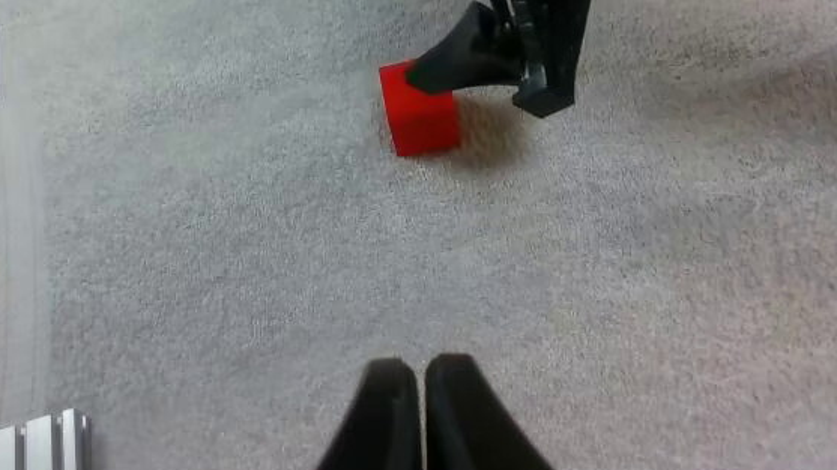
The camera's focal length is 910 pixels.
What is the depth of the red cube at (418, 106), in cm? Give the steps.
Real size ~ 3.8 cm
Edge pixels: (386, 113), (454, 100)
Size in the image = sqrt((454 - 386)**2 + (113 - 100)**2) = 69 px
Distance = focal length * real size / size in the image = 910 * 3.8 / 69 = 50.1 cm
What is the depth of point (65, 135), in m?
0.59
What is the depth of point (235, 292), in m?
0.51
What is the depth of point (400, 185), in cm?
52.6
